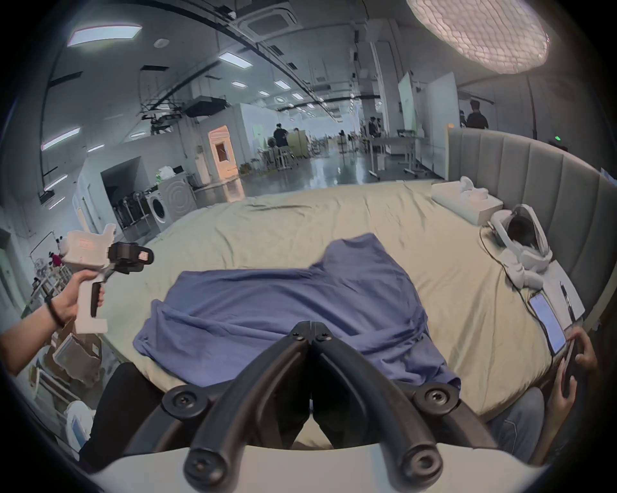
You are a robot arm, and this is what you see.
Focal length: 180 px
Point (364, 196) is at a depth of 0.84 m.
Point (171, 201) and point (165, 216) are 0.27 m apart.
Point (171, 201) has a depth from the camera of 2.19 m.
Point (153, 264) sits 0.64 m from the camera.
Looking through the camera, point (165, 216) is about 2.24 m away.
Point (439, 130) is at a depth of 2.17 m.
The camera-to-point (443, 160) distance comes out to 2.30 m.
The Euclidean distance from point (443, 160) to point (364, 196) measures 2.76 m.
